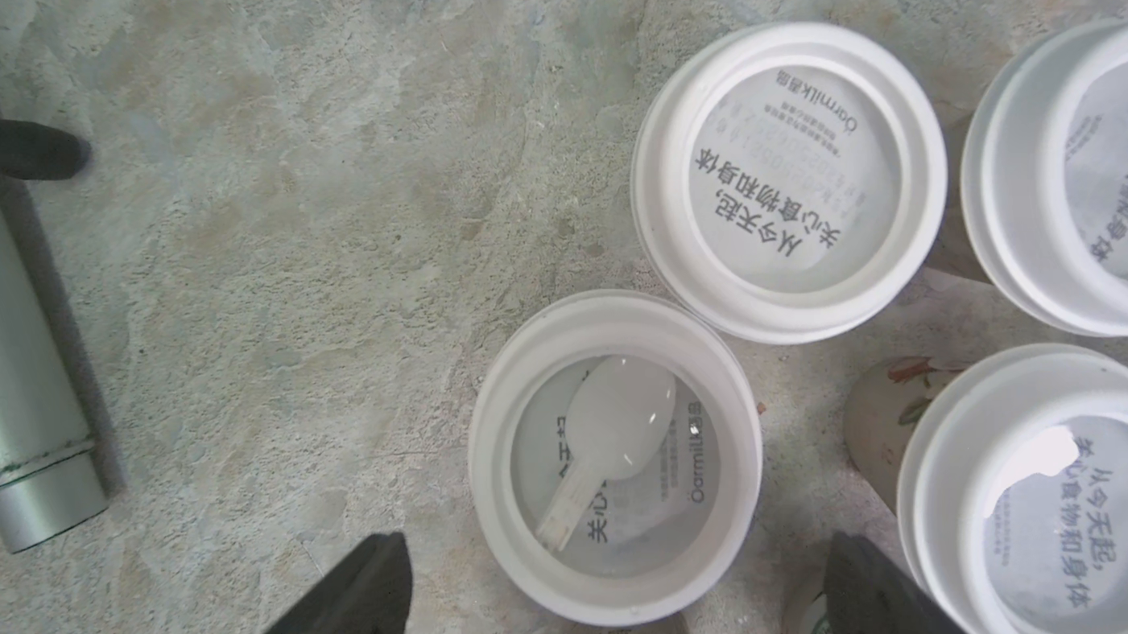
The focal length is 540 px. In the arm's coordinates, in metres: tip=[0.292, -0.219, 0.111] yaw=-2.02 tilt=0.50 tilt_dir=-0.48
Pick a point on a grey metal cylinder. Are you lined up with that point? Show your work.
Grey metal cylinder: pixel (58, 494)
Spot straight below the gripper: (620, 479)
Gap right in the picture ≈ -0.182 m
Gap up in the picture ≈ -0.022 m
Picture right, in the arm's axes = (cos(yaw), sin(yaw)) = (cos(-2.02), sin(-2.02)) = (-0.434, -0.901)
Picture up, in the arm's axes = (-sin(yaw), cos(yaw)) = (0.901, -0.434)
Move = gap right × picture right + gap up × picture up = -0.182 × (-0.434, -0.901) + (-0.022) × (0.901, -0.434) = (0.059, 0.174) m
New position = tip + move = (0.292, -0.219) + (0.059, 0.174) = (0.351, -0.045) m
Distance to move = √(0.059² + 0.174²) = 0.184 m
Lined up (within 0.02 m)? 0.184 ≥ 0.02, so no
